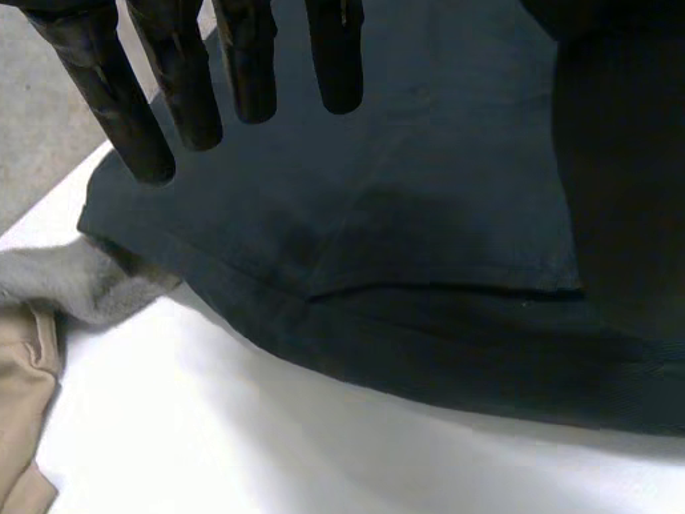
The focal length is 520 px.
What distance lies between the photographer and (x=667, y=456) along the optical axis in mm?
140

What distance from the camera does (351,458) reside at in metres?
0.17

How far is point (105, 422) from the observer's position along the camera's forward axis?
232 millimetres

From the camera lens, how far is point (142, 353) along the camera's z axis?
255mm

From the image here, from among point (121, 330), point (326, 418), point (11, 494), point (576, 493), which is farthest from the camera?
point (121, 330)

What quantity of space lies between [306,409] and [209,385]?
0.05 meters

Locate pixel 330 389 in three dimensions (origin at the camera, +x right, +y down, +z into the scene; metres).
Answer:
(-0.004, 0.050, 0.194)

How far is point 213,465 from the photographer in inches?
7.53

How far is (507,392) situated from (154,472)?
137mm

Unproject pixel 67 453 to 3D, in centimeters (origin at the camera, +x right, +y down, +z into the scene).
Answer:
(-12.3, 8.8, 22.9)

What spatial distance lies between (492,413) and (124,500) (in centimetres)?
14.3

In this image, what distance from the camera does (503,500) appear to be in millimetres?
147

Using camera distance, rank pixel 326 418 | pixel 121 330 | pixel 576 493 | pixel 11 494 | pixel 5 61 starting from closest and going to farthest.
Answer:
1. pixel 576 493
2. pixel 326 418
3. pixel 11 494
4. pixel 121 330
5. pixel 5 61

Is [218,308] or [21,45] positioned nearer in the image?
[218,308]

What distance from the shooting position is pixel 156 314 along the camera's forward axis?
0.891 ft

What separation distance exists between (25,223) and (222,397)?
0.44m

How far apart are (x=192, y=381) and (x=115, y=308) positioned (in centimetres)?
7.9

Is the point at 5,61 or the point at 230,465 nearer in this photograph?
the point at 230,465

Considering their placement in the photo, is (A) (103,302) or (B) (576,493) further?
(A) (103,302)

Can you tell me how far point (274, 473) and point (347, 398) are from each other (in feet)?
0.12

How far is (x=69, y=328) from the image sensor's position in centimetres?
29.8

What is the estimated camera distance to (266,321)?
22.5 cm

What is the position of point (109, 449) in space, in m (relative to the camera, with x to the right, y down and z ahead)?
(-0.100, 0.082, 0.220)
